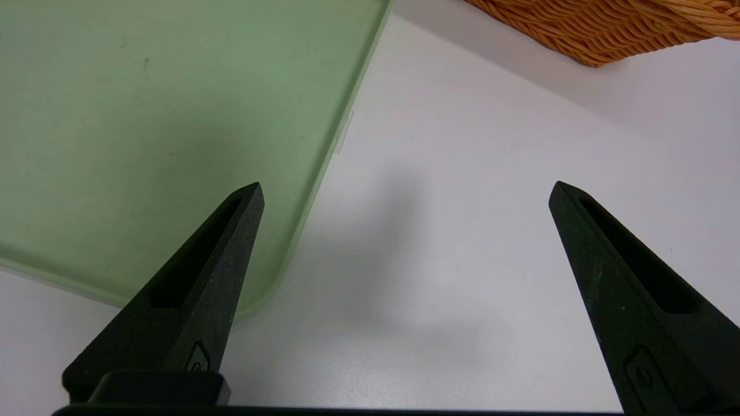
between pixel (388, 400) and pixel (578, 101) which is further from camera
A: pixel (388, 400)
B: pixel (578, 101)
B: pixel (578, 101)
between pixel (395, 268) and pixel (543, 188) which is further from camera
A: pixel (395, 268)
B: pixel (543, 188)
B: pixel (543, 188)
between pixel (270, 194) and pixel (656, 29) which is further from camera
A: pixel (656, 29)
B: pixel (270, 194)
A: pixel (656, 29)
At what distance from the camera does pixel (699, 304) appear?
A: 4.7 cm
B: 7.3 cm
B: 7.3 cm
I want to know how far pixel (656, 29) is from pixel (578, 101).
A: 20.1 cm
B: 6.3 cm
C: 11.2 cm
B: 6.3 cm
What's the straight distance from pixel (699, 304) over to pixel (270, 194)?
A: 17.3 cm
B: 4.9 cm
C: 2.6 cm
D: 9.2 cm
A: 17.3 cm
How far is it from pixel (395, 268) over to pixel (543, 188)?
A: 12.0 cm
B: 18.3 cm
A: 12.0 cm
